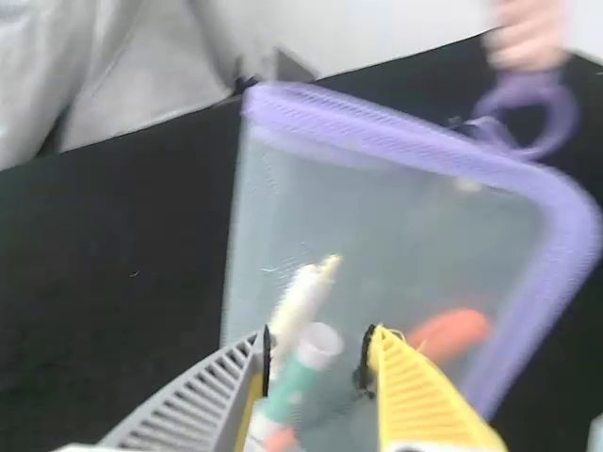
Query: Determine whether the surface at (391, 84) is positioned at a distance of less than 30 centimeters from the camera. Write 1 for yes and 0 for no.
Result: 0
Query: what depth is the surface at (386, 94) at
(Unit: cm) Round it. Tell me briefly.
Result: The surface at (386, 94) sits 53 centimeters from the camera.
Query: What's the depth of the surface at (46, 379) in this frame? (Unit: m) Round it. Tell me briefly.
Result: From where the picture was taken, the surface at (46, 379) is about 0.31 meters away.
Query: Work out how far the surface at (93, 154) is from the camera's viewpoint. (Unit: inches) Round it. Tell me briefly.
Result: The surface at (93, 154) lies at roughly 19 inches from the camera.
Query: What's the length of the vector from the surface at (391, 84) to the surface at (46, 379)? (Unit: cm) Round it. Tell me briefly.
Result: The distance separating the surface at (391, 84) and the surface at (46, 379) is roughly 48 centimeters.
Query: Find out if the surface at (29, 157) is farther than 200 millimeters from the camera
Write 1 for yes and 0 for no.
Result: 1
